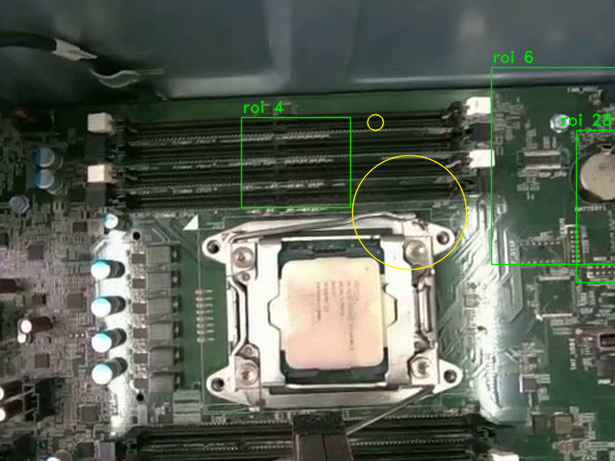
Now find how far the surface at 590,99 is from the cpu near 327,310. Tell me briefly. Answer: 6 in
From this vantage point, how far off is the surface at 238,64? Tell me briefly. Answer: About 7 in from the camera.
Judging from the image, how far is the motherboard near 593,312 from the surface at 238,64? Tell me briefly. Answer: About 7 in.
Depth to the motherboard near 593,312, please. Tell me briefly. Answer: It's about 8 in away.
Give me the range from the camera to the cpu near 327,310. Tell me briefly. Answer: It's about 8 in away.
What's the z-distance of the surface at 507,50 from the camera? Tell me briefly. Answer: Roughly 7 in.
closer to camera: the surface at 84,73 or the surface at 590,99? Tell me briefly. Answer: It's the surface at 84,73.
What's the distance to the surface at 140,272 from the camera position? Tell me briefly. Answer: Maybe 8 in.
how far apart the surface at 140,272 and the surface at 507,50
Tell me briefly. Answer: The distance is about 6 in.
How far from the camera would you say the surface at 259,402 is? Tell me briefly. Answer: Close to 8 in.
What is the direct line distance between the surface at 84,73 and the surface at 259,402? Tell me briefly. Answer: That's roughly 6 in.
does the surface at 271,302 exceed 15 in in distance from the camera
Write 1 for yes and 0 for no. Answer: 0
